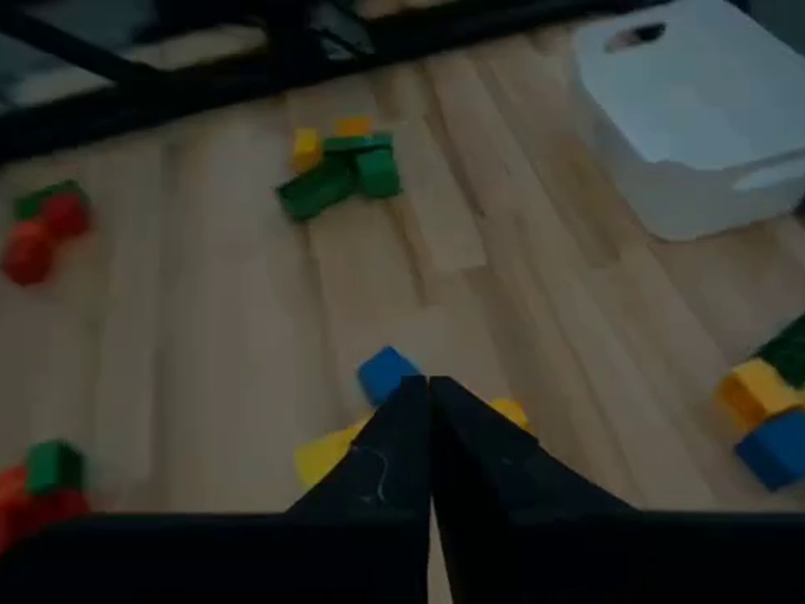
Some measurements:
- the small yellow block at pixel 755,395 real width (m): 0.03
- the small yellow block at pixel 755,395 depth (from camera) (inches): 12
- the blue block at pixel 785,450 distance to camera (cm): 29
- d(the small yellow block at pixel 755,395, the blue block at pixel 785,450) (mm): 33
